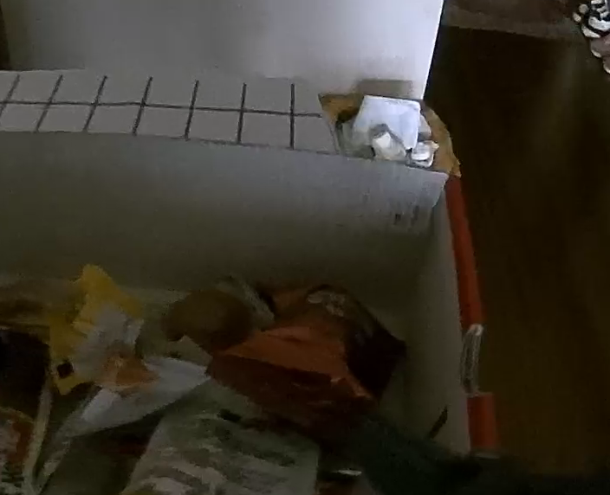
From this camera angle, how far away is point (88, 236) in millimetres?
325

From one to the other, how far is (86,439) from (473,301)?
0.553 feet

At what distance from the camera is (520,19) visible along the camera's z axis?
2256 millimetres

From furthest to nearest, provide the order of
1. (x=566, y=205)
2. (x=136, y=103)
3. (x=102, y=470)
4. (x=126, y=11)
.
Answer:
1. (x=566, y=205)
2. (x=126, y=11)
3. (x=136, y=103)
4. (x=102, y=470)

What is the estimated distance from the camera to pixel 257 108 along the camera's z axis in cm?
48.2

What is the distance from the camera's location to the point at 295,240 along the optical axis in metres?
0.325

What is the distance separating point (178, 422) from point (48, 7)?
106.3cm

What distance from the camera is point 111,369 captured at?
10.43 inches

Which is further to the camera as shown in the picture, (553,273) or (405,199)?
(553,273)

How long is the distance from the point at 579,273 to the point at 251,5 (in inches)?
37.77

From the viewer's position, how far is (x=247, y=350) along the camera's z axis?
0.261 metres

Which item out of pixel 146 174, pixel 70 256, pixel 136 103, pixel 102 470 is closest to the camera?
pixel 102 470

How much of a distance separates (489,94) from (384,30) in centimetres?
86.7

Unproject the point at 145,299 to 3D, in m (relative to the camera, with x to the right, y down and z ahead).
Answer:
(-0.088, 0.029, 0.347)

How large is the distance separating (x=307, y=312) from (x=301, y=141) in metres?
0.201

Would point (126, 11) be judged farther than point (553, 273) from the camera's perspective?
No

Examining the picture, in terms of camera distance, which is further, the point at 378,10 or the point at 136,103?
the point at 378,10

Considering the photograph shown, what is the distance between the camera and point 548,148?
176.5cm

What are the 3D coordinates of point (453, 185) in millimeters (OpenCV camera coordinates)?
(68, -28, 287)

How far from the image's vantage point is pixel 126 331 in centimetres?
29.9

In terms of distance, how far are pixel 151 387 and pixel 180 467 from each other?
0.048m

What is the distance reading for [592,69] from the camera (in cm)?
212.4

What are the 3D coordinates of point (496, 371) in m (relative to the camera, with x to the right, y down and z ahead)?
(0.390, 0.243, 1.244)
